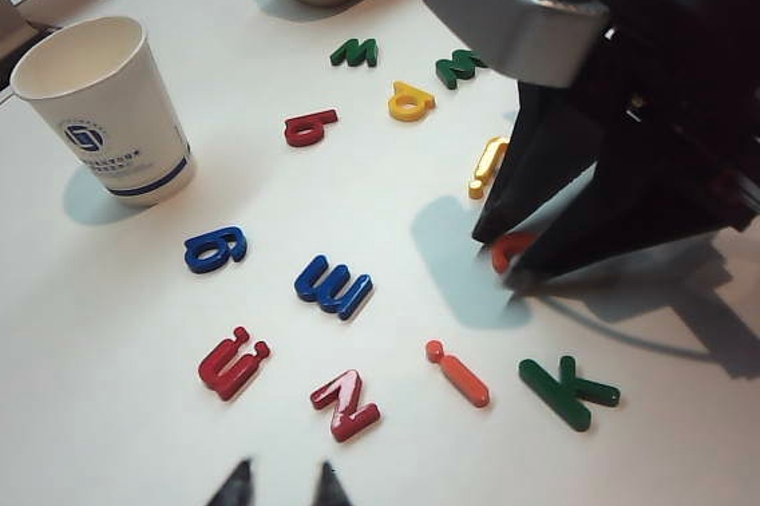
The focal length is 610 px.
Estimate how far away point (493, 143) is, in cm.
31.2
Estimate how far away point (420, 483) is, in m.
0.21
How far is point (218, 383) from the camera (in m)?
0.26
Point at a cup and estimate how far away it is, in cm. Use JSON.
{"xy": [80, 93], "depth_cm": 28.5}
